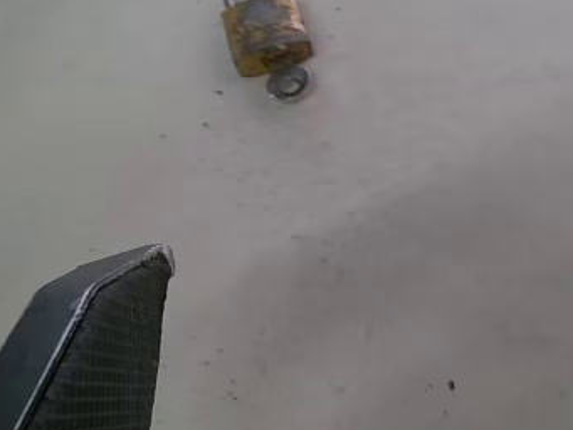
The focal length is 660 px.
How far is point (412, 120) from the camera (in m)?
0.192
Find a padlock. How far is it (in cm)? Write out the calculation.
Position in the image: (268, 31)
Edge pixels: (226, 33), (296, 8)
Size in pixels = √((296 - 226)² + (33 - 8)²) = 74 px
Actual size ≈ 2.3 cm
Depth = focal length × actual size / size in pixels = 660 × 2.3 / 74 = 20.5 cm
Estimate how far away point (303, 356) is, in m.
0.156
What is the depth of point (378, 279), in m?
0.165
